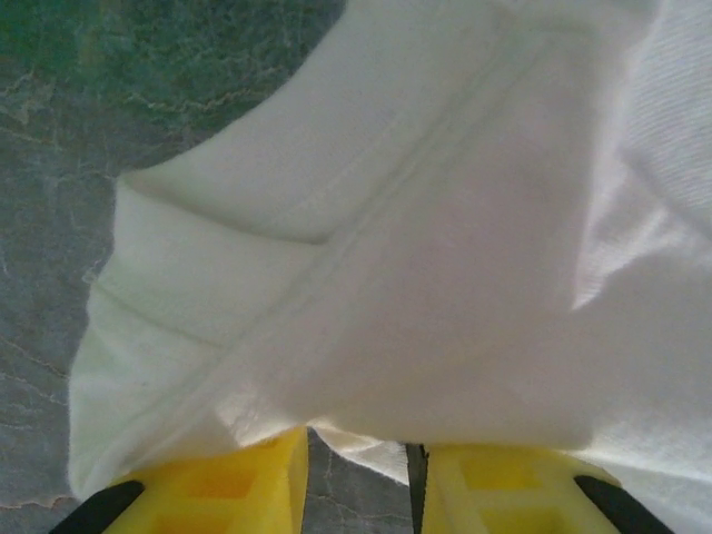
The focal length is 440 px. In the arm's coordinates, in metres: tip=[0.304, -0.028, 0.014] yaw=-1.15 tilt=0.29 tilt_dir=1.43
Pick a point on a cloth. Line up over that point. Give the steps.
Cloth: pixel (428, 249)
Where the gripper would land: (356, 430)
Offset right in the image ≈ 0.014 m
Offset up in the image ≈ 0.042 m
Image right, in the arm's axes = (cos(yaw), sin(yaw)) = (cos(-1.15), sin(-1.15)) = (0.408, -0.913)
Image up, in the arm's axes = (-sin(yaw), cos(yaw)) = (0.913, 0.408)
Move = offset right × image right + offset up × image up = 0.014 × (0.408, -0.913) + 0.042 × (0.913, 0.408) = (0.044, 0.004) m
Goal = tip + move = (0.304, -0.028) + (0.044, 0.004) = (0.348, -0.024) m
Length of the move = √(0.044² + 0.004²) = 0.044 m
Lined up before moving (within 0.02 m)? 0.044 ≥ 0.02, so no
